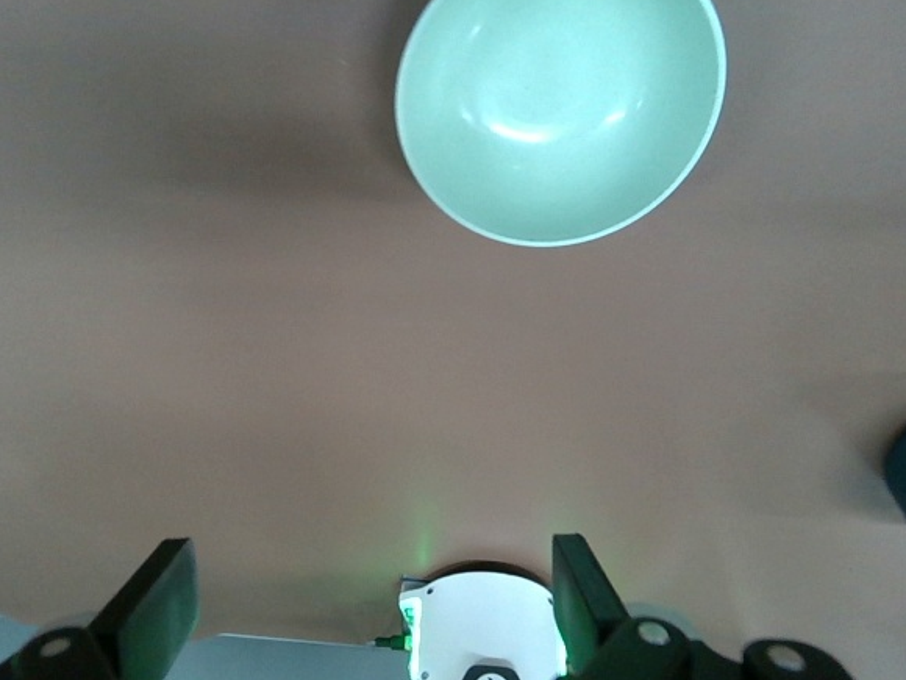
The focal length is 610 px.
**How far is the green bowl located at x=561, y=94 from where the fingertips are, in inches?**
9.0 in

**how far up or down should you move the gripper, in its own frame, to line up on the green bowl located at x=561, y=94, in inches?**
up by 6.1 in

